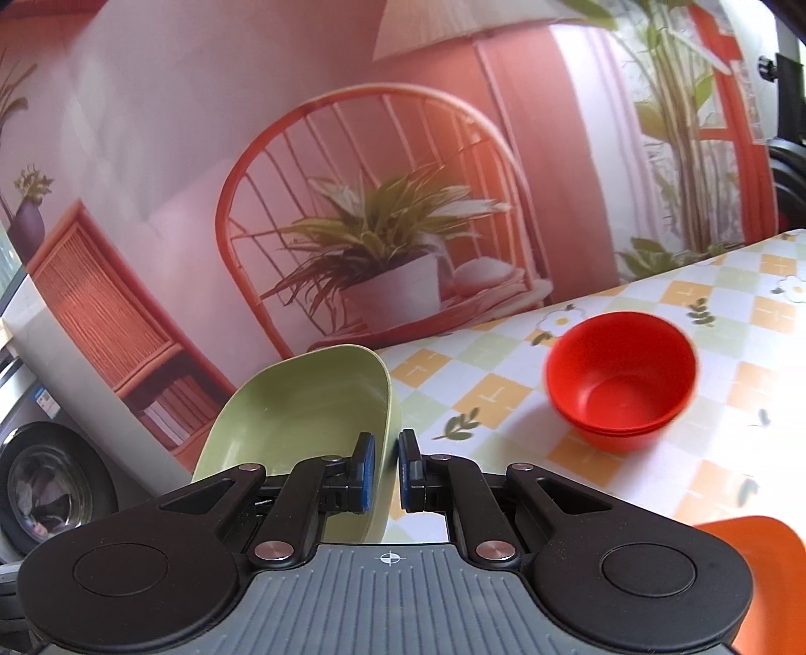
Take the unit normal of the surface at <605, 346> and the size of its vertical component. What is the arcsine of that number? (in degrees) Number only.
29
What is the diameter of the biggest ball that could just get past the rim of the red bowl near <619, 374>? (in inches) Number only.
4.3
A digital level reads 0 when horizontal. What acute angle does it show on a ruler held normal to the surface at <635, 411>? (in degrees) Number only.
86
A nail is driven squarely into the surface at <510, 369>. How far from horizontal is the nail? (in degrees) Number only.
90
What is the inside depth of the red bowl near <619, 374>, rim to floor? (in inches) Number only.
1.8
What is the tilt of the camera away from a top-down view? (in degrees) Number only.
62
